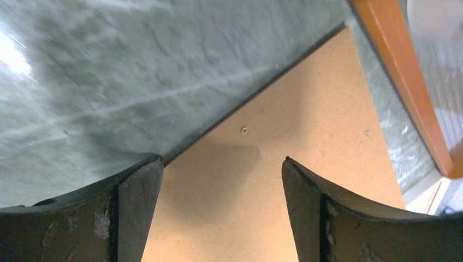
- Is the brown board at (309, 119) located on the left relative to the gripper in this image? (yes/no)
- no
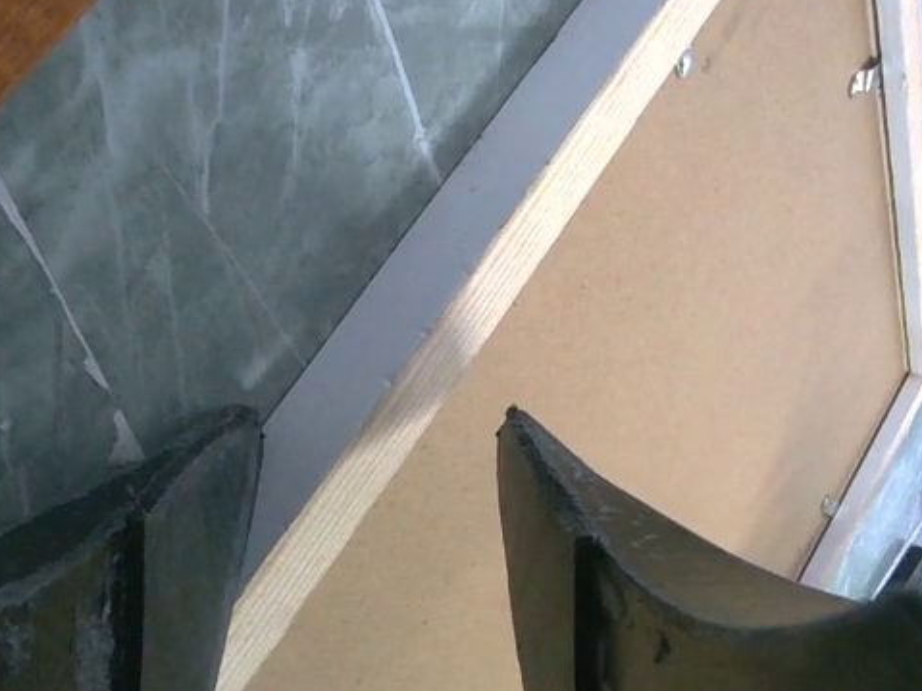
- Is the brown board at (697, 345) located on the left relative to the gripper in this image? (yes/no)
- no
